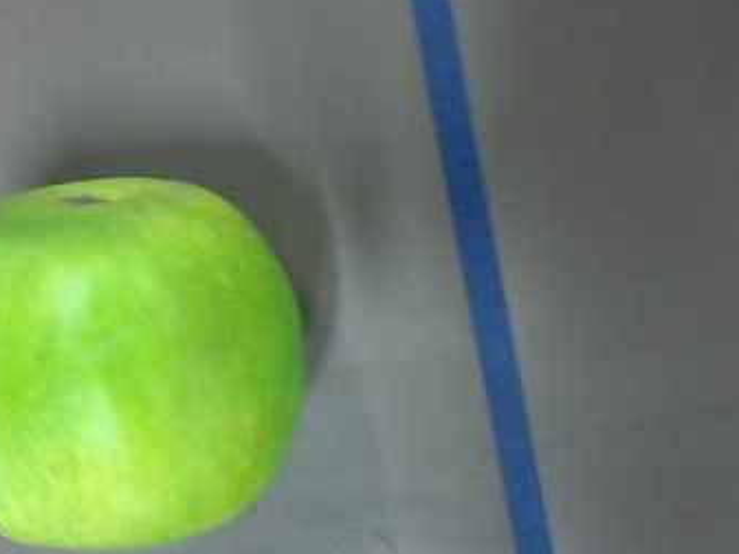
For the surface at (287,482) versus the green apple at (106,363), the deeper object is the surface at (287,482).
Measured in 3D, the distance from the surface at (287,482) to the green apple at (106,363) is 8.3 cm.
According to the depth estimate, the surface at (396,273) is 26.5 cm from the camera.
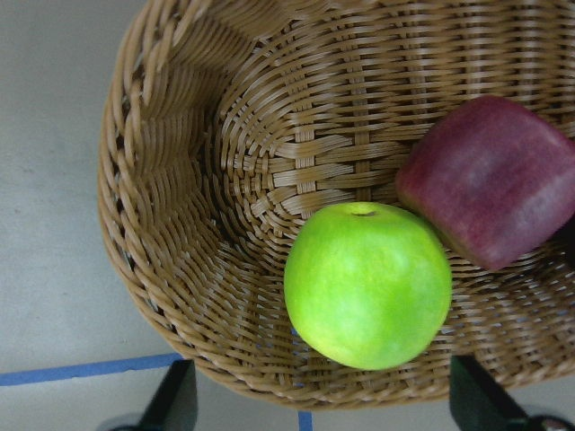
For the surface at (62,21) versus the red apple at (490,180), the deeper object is the surface at (62,21).
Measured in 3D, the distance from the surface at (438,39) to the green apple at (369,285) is 14.1 cm.
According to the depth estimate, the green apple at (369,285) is 17.9 cm from the camera.
